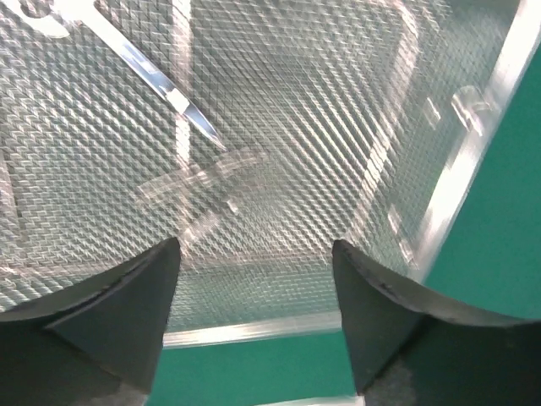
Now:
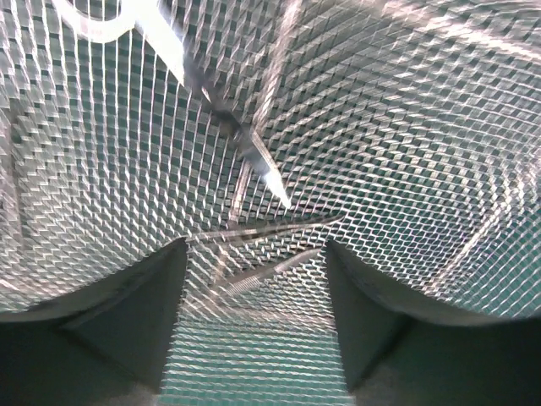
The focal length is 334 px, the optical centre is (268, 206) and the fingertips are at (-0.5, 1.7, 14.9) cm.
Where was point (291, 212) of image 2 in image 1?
[228, 153]
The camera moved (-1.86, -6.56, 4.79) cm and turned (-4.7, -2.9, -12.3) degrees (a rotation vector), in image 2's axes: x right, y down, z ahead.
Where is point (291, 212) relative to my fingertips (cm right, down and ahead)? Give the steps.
In image 1: (228, 153)
Lens distortion: small
With the camera's turn undone = (228, 153) rotated by (4.7, 2.9, 12.3) degrees = (260, 119)
Disparity in y = 119 - 212 = -93 px
Pixels from centre = 119 - 206 = -87 px
Depth = (focal length * move down - pixels from centre * move ahead) / disparity = (334 * (-6.56) - (-87) * 4.79) / (-93) = (-2191.04 - (-416.73)) / (-93) = -1774.31 / (-93) = 19.1 cm
Right of the camera = (x - centre x) * depth / focal length = (291 - 268) * 19.1 / 334 = 1.3 cm
Down from the camera = (y - centre y) * depth / focal length = (212 - 206) * 19.1 / 334 = 0.3 cm
From the fingertips = (right, down, depth) - fingertips = (1.3, 0.3, 19.1) - (-0.5, 1.7, 14.9) = (1.8, -1.4, 4.2) cm
Would closing now pinch that exact spot? no
